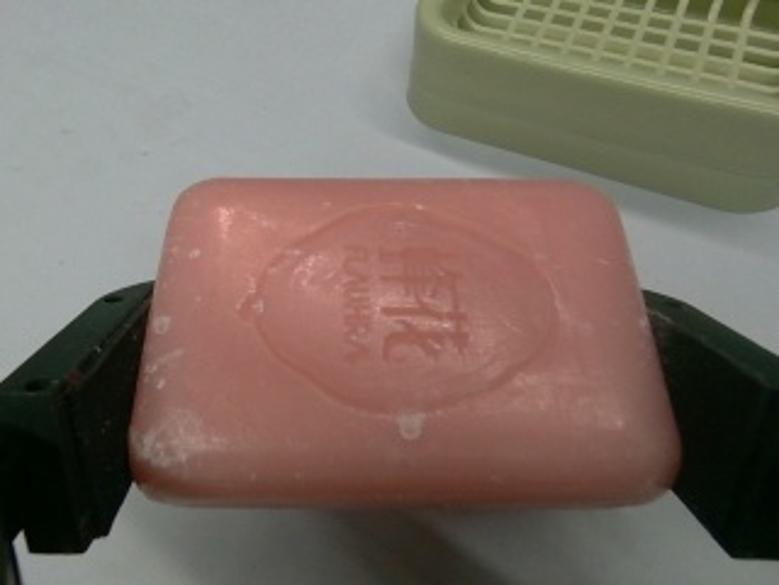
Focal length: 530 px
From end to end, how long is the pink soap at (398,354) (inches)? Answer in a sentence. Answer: The estimate for the length of the pink soap at (398,354) is 2.8 inches.
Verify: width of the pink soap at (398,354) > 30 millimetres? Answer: Yes.
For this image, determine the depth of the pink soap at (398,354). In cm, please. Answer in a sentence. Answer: The distance between the lens and the pink soap at (398,354) is 7.2 centimetres.
